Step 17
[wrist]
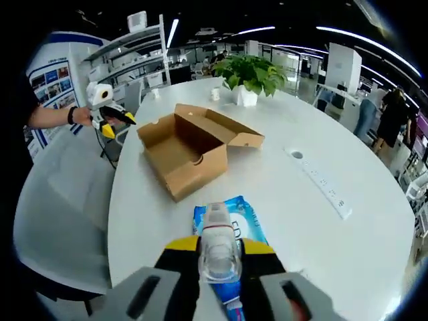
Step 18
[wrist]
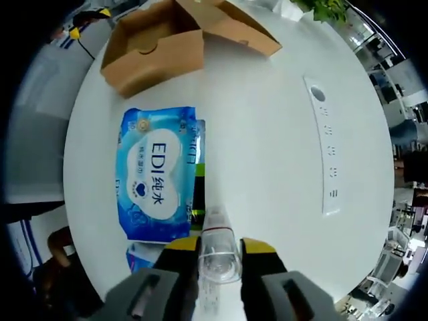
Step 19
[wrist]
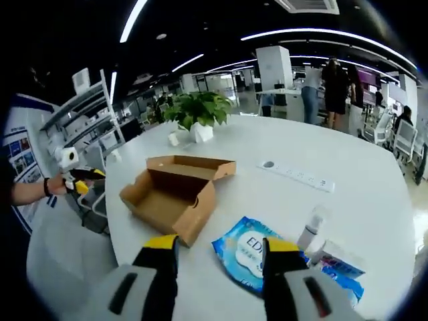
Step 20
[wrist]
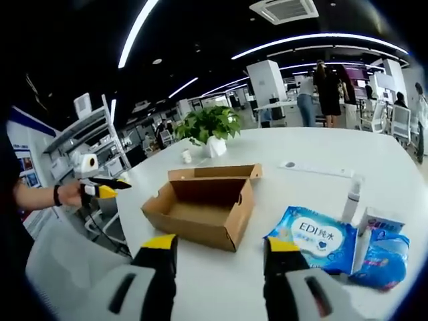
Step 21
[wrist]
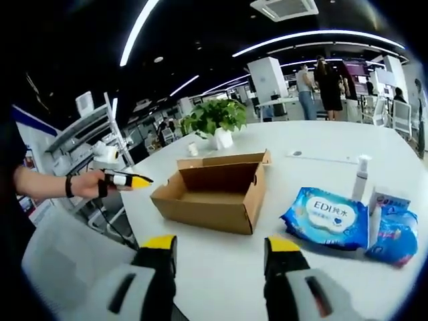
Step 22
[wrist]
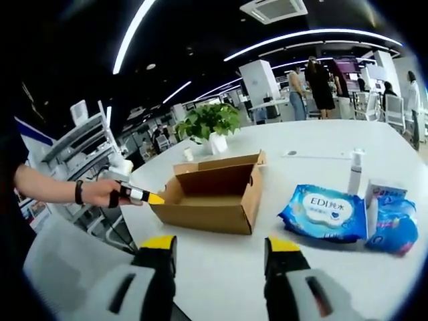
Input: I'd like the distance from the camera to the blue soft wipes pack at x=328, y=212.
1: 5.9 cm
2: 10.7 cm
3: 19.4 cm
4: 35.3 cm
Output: 3
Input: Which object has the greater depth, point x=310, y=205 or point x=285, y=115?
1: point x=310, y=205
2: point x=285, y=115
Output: 2
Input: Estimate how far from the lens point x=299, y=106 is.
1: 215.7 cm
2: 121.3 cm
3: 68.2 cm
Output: 1
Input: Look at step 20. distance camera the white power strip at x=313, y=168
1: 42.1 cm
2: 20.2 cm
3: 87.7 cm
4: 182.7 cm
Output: 1
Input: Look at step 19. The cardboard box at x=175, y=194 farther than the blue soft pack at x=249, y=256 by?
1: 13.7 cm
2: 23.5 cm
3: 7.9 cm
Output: 2
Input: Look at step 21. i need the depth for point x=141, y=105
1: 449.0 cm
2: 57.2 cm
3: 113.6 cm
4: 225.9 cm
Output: 1
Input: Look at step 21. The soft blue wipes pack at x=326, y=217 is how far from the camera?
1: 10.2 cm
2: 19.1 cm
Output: 2
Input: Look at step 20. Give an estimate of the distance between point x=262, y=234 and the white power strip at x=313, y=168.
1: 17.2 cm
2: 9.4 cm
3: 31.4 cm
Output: 3
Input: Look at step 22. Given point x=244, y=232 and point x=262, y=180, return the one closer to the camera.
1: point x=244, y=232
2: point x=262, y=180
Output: 1
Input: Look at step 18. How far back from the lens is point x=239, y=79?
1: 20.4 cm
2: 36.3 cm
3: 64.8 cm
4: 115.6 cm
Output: 1
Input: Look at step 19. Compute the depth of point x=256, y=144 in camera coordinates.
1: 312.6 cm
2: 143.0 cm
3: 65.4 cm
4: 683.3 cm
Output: 3
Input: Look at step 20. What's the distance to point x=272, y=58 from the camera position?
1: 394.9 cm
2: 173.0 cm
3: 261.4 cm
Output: 1
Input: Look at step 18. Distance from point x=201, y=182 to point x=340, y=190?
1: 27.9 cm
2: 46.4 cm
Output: 1
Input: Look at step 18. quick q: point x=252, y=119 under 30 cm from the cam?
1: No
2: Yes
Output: 2
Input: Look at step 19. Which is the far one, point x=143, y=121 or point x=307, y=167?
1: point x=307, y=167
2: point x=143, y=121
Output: 2
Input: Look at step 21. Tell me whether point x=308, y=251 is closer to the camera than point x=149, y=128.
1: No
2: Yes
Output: 2
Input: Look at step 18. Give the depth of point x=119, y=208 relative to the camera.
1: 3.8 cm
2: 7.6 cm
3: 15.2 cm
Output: 3
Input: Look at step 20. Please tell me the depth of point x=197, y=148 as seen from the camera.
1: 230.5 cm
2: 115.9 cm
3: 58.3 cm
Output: 2
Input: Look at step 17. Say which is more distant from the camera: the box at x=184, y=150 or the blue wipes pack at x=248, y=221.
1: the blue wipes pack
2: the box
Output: 2
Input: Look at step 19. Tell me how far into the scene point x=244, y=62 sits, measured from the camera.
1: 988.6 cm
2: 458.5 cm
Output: 2
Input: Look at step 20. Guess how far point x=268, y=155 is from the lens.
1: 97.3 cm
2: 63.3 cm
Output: 2
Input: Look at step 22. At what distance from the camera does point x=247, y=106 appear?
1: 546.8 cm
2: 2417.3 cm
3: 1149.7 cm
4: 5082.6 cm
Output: 1
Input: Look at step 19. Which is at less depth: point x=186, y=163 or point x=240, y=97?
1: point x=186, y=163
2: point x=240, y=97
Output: 1
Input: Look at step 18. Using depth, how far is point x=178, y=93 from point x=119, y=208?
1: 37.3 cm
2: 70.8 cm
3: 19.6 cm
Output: 3
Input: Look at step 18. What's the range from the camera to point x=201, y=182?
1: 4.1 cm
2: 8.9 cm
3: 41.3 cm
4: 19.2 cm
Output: 4
